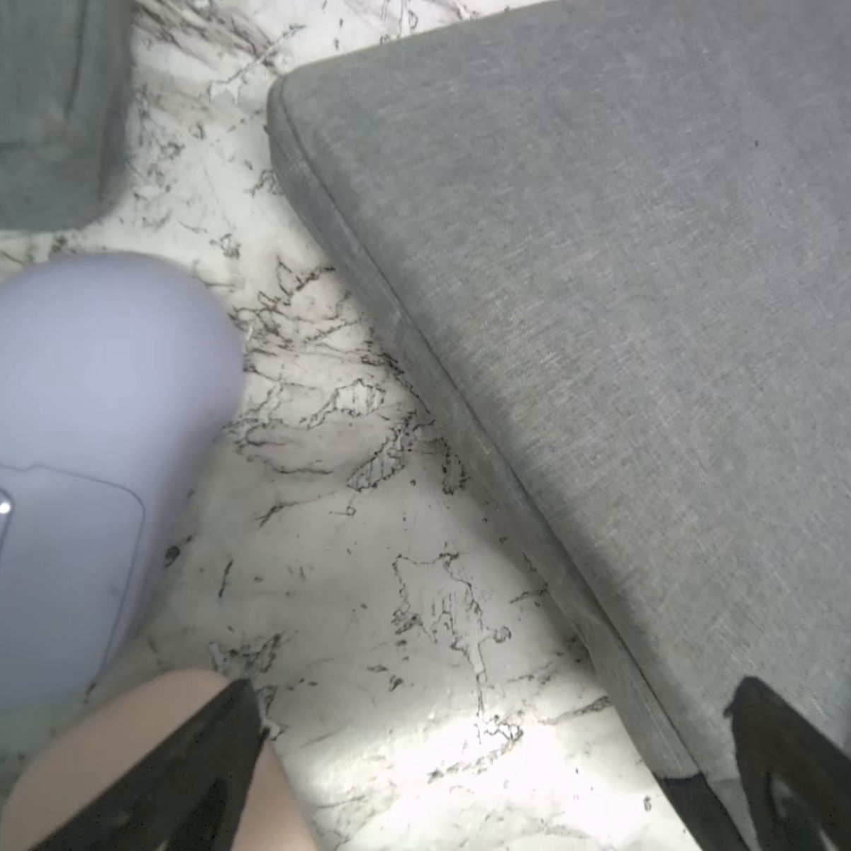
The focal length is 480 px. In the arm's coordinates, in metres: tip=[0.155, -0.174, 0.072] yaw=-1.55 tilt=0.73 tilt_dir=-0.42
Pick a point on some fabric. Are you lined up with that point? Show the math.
Fabric: at (713, 258)
Where the gripper would land, going straight down: (410, 631)
Error right in the image ≈ 0.091 m
Error up in the image ≈ 0.114 m
Image right, in the arm's axes = (cos(yaw), sin(yaw)) = (cos(-1.55), sin(-1.55)) = (0.021, -1.000)
Image up, in the arm's axes = (-sin(yaw), cos(yaw)) = (1.000, 0.021)
Move = error right × image right + error up × image up = 0.091 × (0.021, -1.000) + 0.114 × (1.000, 0.021) = (0.116, -0.089) m
New position = tip + move = (0.155, -0.174) + (0.116, -0.089) = (0.271, -0.263) m
Length of the move = √(0.116² + (-0.089)²) = 0.146 m
Lined up (within 0.02 m)? 0.146 ≥ 0.02, so no
